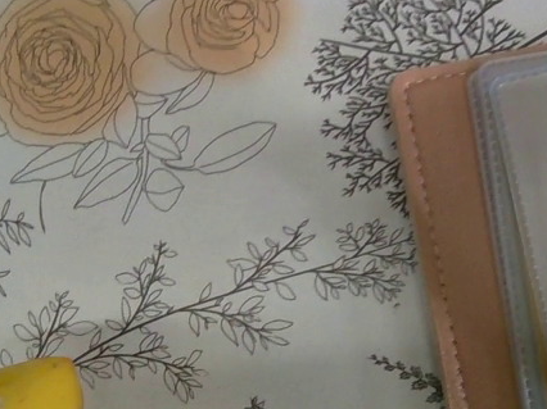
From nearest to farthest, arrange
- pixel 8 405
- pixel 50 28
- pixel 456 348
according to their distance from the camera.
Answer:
pixel 8 405 < pixel 456 348 < pixel 50 28

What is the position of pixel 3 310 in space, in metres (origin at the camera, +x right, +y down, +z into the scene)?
(-0.063, 0.025, 0.123)

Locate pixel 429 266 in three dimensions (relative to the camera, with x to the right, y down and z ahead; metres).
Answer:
(0.033, 0.013, 0.105)

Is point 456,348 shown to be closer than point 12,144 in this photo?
Yes

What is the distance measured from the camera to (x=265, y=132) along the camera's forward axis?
11.4cm

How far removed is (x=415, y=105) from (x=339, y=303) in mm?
46

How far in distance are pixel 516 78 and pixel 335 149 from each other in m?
0.040

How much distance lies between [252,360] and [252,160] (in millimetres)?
44

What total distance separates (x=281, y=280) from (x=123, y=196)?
1.64 inches

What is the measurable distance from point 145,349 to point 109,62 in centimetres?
6.8

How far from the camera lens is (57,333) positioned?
12.0cm

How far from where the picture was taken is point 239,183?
4.49 inches

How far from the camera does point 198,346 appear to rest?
11.4 centimetres

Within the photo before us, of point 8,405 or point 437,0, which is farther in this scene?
point 437,0

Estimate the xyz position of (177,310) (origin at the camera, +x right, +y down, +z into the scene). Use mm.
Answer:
(-21, 24, 115)

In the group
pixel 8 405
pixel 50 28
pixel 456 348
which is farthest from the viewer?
pixel 50 28

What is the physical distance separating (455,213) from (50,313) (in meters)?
0.094

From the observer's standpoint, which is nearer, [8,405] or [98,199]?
[8,405]

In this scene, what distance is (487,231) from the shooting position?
99 mm

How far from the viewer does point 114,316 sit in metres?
0.118

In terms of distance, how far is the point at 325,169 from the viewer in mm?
111

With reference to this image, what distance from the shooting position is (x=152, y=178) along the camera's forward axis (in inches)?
4.65

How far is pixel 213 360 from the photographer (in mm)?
113
